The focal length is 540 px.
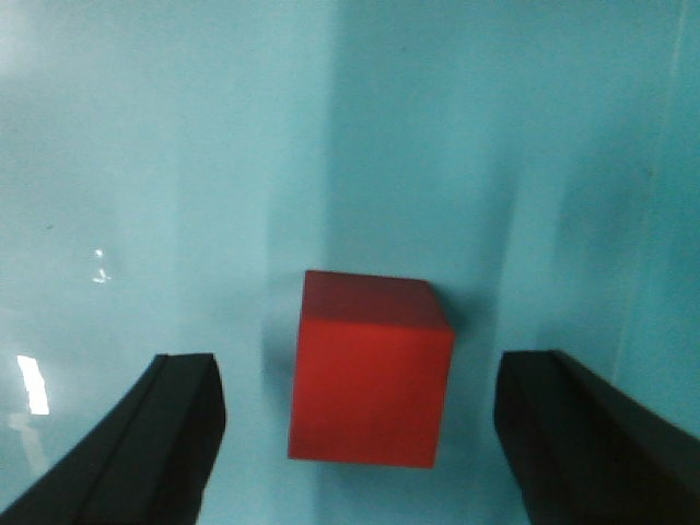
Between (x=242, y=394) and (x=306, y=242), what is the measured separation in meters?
0.051

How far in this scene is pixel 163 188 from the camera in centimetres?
14.8

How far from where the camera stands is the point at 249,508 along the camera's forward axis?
17.2 cm

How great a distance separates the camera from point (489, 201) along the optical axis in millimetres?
155

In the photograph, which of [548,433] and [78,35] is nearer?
[548,433]

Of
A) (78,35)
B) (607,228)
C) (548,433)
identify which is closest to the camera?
(548,433)

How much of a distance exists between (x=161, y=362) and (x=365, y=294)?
0.053m

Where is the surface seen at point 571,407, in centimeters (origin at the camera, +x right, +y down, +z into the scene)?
(4.1, 3.0, 10.1)

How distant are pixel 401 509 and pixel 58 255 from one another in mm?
130

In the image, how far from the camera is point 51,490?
7.5 cm

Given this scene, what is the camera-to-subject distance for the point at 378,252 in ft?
0.514

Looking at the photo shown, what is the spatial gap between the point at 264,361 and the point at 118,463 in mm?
80

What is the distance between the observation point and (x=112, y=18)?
138 mm

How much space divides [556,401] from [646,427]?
0.017m

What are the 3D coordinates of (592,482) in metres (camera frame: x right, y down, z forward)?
(0.037, 0.036, 0.083)

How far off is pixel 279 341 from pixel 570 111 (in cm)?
10.5

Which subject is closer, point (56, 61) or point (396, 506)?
point (56, 61)

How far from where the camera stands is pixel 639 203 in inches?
6.19

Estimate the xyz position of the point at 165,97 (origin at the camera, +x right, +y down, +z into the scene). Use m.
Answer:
(-0.048, -0.039, 0.143)

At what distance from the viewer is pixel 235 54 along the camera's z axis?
0.464ft

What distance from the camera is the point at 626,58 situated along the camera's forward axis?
0.148 metres

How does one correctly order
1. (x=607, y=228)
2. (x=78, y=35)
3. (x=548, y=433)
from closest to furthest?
(x=548, y=433) < (x=78, y=35) < (x=607, y=228)
